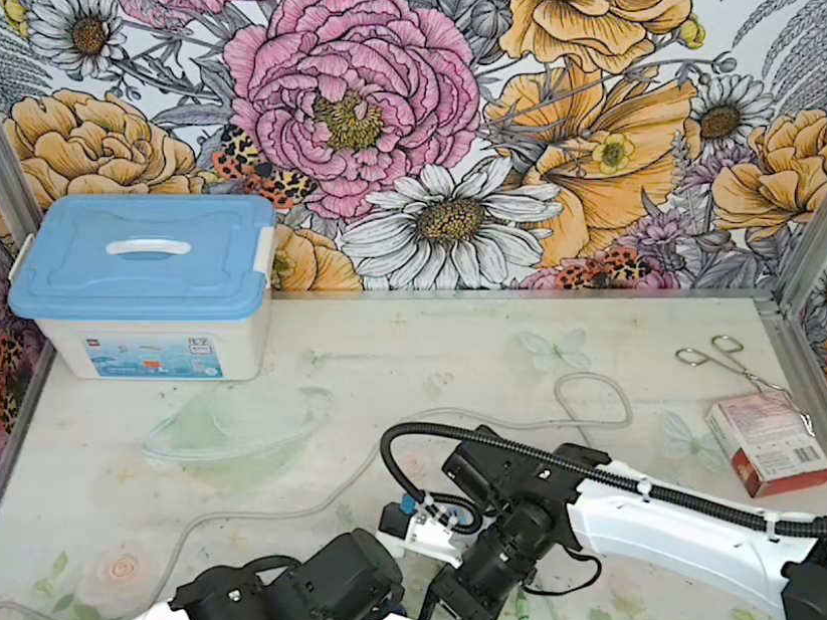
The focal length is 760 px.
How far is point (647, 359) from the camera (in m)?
1.158
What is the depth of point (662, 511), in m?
0.562
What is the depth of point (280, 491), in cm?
101.9
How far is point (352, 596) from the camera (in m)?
0.585
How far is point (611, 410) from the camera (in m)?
1.100
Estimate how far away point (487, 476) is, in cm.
70.8
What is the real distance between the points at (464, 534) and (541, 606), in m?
0.227
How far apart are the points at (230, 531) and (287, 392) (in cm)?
23.5
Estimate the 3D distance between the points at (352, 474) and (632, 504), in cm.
50.7
